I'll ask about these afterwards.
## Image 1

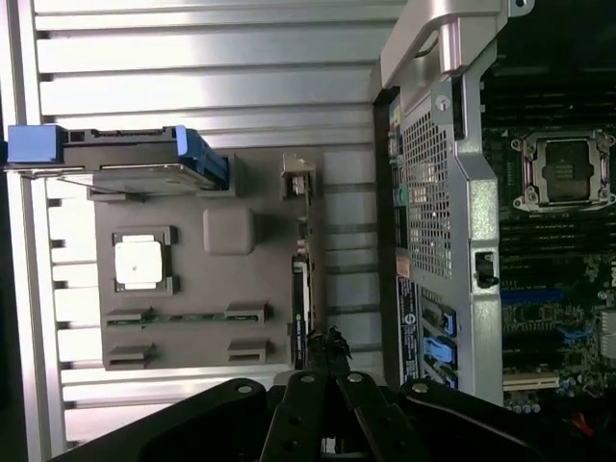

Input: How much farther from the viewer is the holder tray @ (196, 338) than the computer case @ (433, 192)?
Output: Approximately 111 mm
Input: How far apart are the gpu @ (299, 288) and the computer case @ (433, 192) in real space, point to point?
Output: Approximately 120 mm
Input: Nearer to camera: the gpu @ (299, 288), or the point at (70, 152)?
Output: The point at (70, 152)
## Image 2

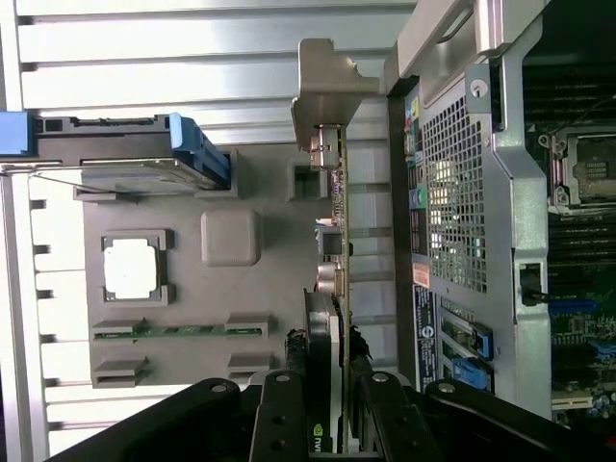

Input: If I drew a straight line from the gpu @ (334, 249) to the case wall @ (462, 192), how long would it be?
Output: Approximately 118 mm
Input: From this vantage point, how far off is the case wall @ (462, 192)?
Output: Approximately 225 mm
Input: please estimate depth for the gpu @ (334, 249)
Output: Approximately 146 mm
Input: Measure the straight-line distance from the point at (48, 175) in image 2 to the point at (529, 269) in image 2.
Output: Approximately 248 mm
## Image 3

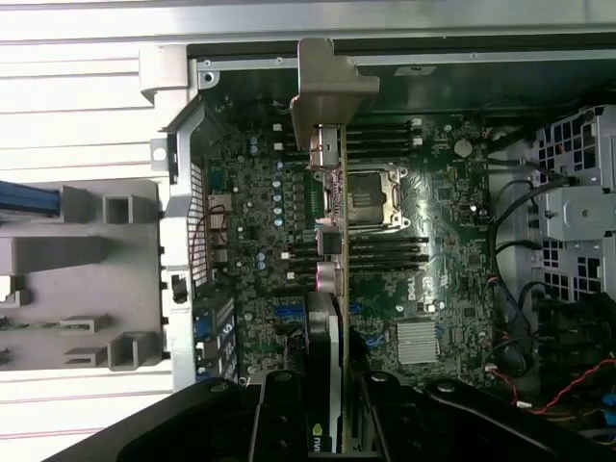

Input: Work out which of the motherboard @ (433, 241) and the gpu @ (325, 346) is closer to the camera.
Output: The gpu
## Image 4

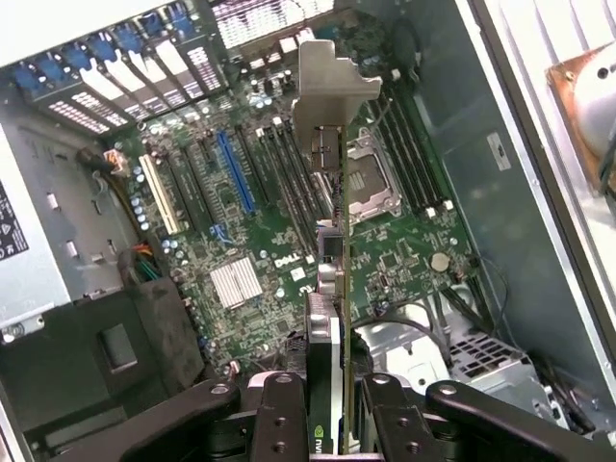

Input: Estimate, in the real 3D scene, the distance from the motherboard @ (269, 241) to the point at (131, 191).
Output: Approximately 156 mm
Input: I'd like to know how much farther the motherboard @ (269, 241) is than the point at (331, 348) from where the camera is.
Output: Approximately 278 mm
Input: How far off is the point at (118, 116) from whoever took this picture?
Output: Approximately 370 mm
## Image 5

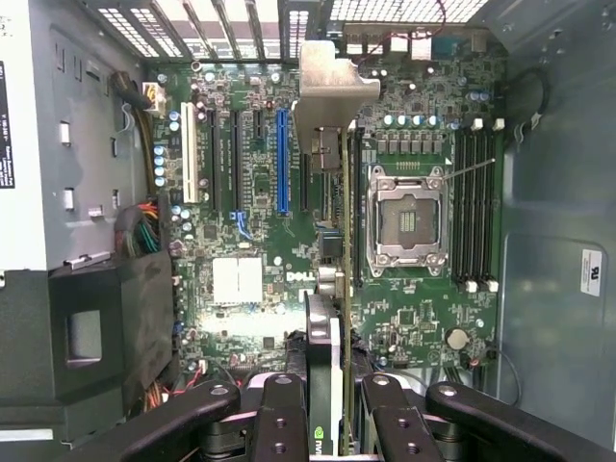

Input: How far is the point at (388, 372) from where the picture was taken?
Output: Approximately 363 mm
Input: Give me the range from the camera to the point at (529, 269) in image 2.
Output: Approximately 175 mm
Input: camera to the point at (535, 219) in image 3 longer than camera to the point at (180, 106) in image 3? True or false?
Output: True
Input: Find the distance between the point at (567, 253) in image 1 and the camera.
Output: Approximately 358 mm
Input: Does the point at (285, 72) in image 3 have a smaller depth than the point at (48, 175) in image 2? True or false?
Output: False
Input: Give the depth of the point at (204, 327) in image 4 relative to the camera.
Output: Approximately 401 mm
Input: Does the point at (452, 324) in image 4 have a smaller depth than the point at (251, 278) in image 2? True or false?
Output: False
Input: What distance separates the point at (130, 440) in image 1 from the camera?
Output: Approximately 78 mm
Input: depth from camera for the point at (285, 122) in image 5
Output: Approximately 338 mm
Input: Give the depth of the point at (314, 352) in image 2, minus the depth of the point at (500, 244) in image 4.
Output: -218 mm
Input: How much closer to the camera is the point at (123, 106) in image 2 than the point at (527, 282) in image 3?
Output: 100 mm
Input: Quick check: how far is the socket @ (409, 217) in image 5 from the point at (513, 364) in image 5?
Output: Approximately 165 mm
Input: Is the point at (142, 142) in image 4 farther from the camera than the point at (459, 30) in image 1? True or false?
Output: True
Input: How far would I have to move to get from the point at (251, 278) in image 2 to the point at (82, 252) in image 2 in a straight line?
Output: Approximately 153 mm
